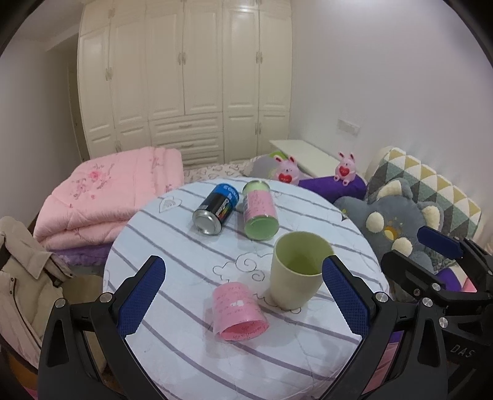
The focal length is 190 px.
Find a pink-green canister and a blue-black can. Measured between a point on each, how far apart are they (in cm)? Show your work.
Pink-green canister: at (260, 212), depth ≈ 34.0 cm
Blue-black can: at (217, 209), depth ≈ 36.1 cm
Gap in the image plane ≈ 8.0 cm
Depth gap = 36.1 − 34.0 = 2.1 cm
Total distance = √(gap in the image plane² + depth gap²) = √(8.0² + 2.1²) = 8.3 cm
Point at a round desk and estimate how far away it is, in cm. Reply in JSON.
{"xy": [308, 354], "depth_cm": 17.7}
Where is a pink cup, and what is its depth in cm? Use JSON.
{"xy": [237, 311], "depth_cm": 18.9}
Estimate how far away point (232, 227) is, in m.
0.397
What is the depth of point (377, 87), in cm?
81.5
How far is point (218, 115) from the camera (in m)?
1.813
